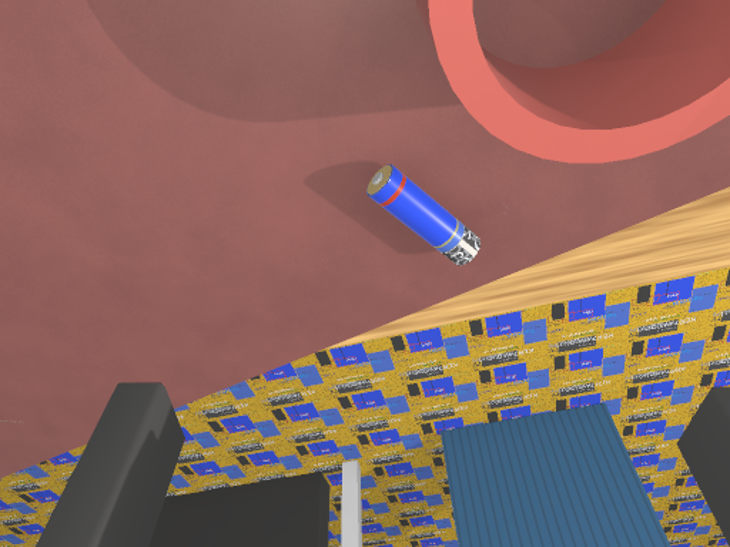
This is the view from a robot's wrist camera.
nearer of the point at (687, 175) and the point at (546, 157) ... the point at (546, 157)
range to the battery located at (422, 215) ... 19 cm
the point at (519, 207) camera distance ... 21 cm
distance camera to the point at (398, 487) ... 205 cm
